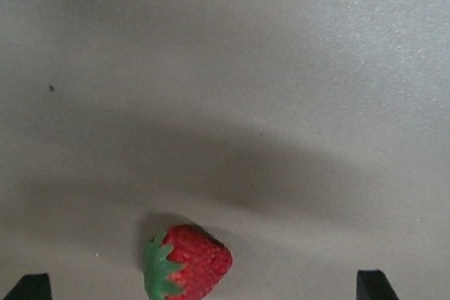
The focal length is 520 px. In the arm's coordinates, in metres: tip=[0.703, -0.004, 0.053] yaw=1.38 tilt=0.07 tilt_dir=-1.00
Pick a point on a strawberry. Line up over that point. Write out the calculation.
Strawberry: at (187, 262)
Going straight down, the gripper lands at: (218, 214)
Error right in the picture ≈ -0.009 m
Error up in the picture ≈ -0.009 m
Picture right, in the arm's axes = (cos(yaw), sin(yaw)) = (cos(1.38), sin(1.38)) = (0.190, 0.982)
Picture up, in the arm's axes = (-sin(yaw), cos(yaw)) = (-0.982, 0.190)
Move = error right · picture right + error up · picture up = -0.009 · (0.190, 0.982) + (-0.009) · (-0.982, 0.190) = (0.007, -0.011) m
New position = tip + move = (0.703, -0.004) + (0.007, -0.011) = (0.710, -0.015) m
Length of the move = √(0.007² + (-0.011)²) = 0.013 m
Lined up to begin with (within 0.02 m)? 0.013 < 0.02, so yes
